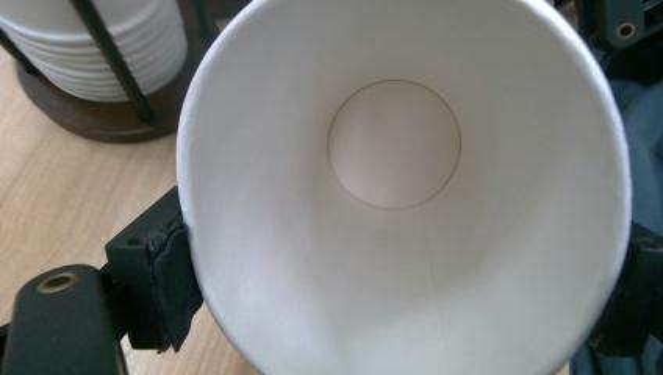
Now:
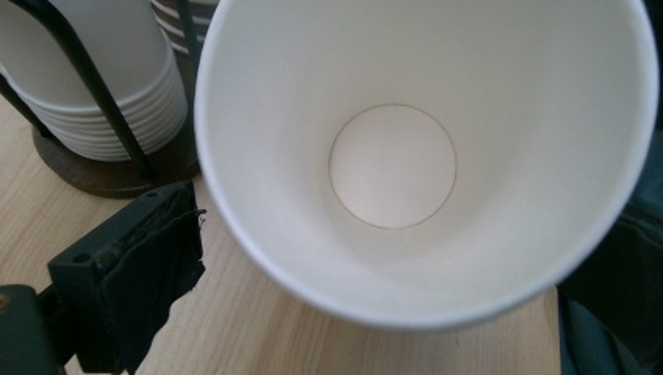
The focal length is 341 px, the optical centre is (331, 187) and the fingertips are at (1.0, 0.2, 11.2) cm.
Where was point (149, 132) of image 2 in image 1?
[147, 68]
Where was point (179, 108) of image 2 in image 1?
[179, 43]
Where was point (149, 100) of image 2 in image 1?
[146, 31]
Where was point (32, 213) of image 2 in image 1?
[24, 157]
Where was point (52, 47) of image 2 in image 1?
out of view
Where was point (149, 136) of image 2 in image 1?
[147, 74]
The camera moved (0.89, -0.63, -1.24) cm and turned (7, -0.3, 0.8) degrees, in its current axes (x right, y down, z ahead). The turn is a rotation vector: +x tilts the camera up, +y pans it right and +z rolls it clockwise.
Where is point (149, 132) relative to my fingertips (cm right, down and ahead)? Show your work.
Same point in image 1: (147, 68)
Lens distortion: small
Without the rotation = (147, 68) rotated by (-7, 0.3, -0.8) degrees = (154, 116)
Parallax in y = 116 - 132 = -16 px
Pixels from centre = 116 - 187 = -71 px
Depth = (focal length × move down - pixels from centre × move ahead) / parallax = (341 × (-0.63) - (-71) × (-1.24)) / (-16) = (-214.83 - 88.04) / (-16) = -302.87 / (-16) = 18.9 cm
Right of the camera = (x - centre x) × depth / focal length = (149 - 331) × 18.9 / 341 = -10.1 cm
Down from the camera = (y - centre y) × depth / focal length = (132 - 187) × 18.9 / 341 = -3.0 cm
From the fingertips = (right, down, depth) - fingertips = (-10.1, -3.0, 18.9) - (1.0, 0.2, 11.2) = (-11.1, -3.2, 7.7) cm
If I closed now, would that point be between the fingertips? no
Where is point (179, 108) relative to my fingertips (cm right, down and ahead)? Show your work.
Same point in image 1: (179, 43)
Lens distortion: small
Without the rotation = (179, 43) rotated by (-7, 0.3, -0.8) degrees = (186, 92)
Parallax in y = 92 - 108 = -16 px
Pixels from centre = 92 - 187 = -95 px
Depth = (focal length × move down - pixels from centre × move ahead) / parallax = (341 × (-0.63) - (-95) × (-1.24)) / (-16) = (-214.83 - 117.8) / (-16) = -332.63 / (-16) = 20.8 cm
Right of the camera ≈ -9.4 cm
Down from the camera ≈ -4.9 cm
From the fingertips = (right, down, depth) - fingertips = (-9.4, -4.9, 20.8) - (1.0, 0.2, 11.2) = (-10.4, -5.1, 9.6) cm
If I closed now, would that point be between the fingertips? no
